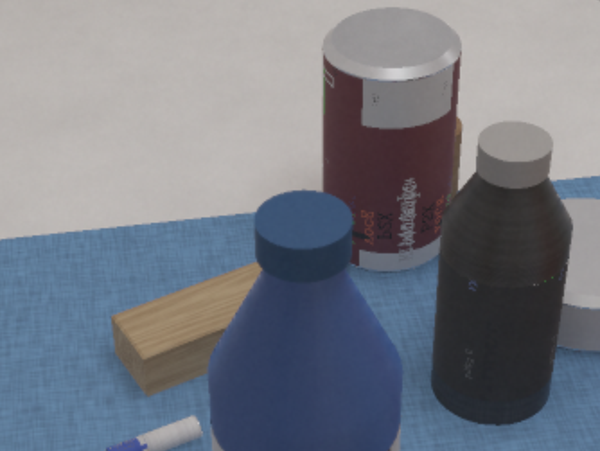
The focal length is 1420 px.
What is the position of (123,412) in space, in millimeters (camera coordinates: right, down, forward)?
(-83, 88, 659)

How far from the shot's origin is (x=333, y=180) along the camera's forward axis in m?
0.72

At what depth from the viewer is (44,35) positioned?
0.95 m

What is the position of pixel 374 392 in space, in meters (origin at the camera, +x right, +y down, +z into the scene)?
(0.024, 0.053, 0.452)

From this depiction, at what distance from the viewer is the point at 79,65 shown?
917 mm

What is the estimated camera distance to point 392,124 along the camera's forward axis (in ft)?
2.23

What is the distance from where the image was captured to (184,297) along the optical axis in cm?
68.4

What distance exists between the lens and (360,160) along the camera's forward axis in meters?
0.70

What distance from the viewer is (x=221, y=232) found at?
0.77 meters

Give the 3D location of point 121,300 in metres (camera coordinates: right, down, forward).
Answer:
(-0.092, 0.039, 0.724)

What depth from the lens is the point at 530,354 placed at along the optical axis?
0.63 meters

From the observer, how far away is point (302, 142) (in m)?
0.84
